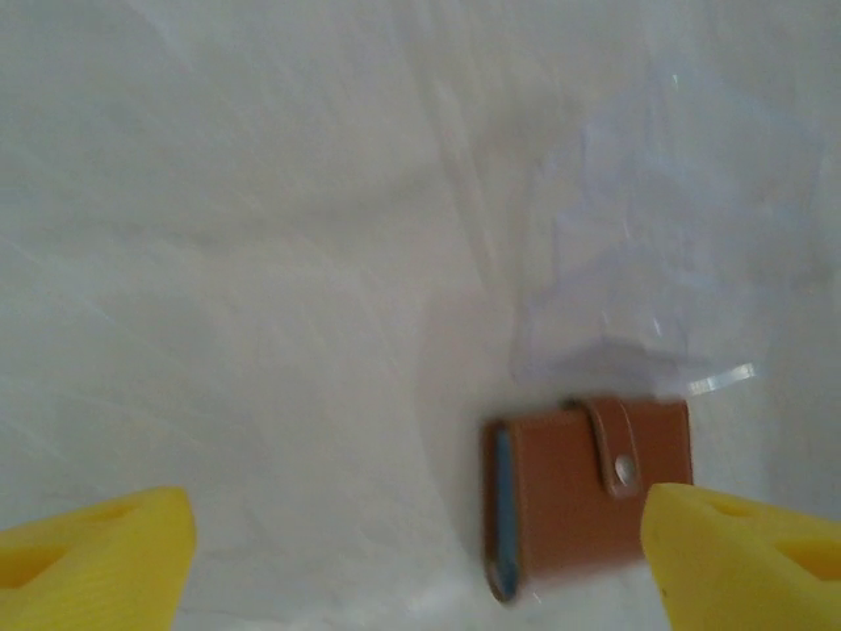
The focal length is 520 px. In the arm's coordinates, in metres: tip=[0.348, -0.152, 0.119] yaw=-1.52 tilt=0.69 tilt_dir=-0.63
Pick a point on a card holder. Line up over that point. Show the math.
Card holder: at (570, 472)
Going straight down, the gripper lands at: (284, 434)
Error right in the image: about 0.110 m
Error up in the image: about -0.020 m
Image right, in the arm's axes = (cos(yaw), sin(yaw)) = (cos(-1.52), sin(-1.52)) = (0.051, -0.999)
Image up, in the arm's axes = (-sin(yaw), cos(yaw)) = (0.999, 0.051)
Move = error right * image right + error up * image up = 0.110 * (0.051, -0.999) + (-0.020) * (0.999, 0.051) = (-0.014, -0.111) m
New position = tip + move = (0.348, -0.152) + (-0.014, -0.111) = (0.334, -0.263) m
Distance to move = sqrt((-0.014)^2 + (-0.111)^2) = 0.112 m
Lined up already (within 0.02 m)? 0.112 >= 0.02, so no
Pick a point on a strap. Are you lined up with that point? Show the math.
Strap: at (609, 413)
Going straight down, the gripper lands at: (284, 434)
Error right in the image: about 0.132 m
Error up in the image: about 0.002 m
Image right, in the arm's axes = (cos(yaw), sin(yaw)) = (cos(-1.52), sin(-1.52)) = (0.051, -0.999)
Image up, in the arm's axes = (-sin(yaw), cos(yaw)) = (0.999, 0.051)
Move = error right * image right + error up * image up = 0.132 * (0.051, -0.999) + 0.002 * (0.999, 0.051) = (0.009, -0.132) m
New position = tip + move = (0.348, -0.152) + (0.009, -0.132) = (0.357, -0.284) m
Distance to move = sqrt(0.009^2 + (-0.132)^2) = 0.132 m
Lined up (within 0.02 m)? 0.132 >= 0.02, so no
